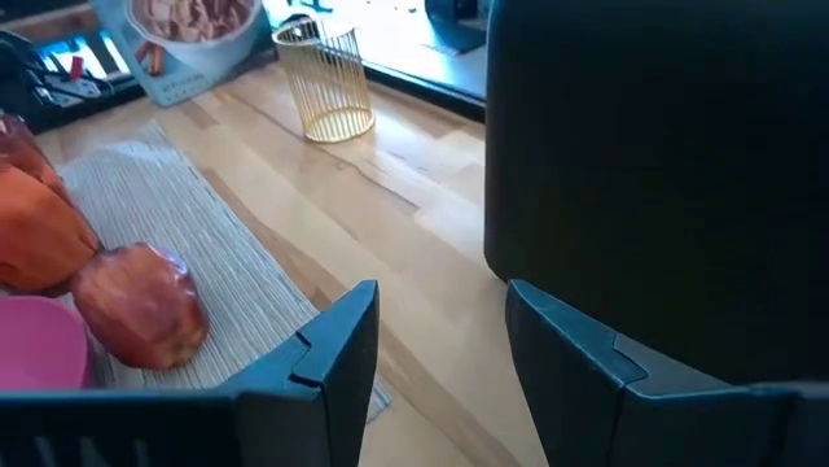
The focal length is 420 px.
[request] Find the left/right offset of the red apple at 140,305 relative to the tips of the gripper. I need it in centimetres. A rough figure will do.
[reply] 16cm left
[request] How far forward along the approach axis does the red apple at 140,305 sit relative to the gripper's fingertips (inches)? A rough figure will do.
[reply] 4in
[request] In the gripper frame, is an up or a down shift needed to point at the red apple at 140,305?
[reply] down
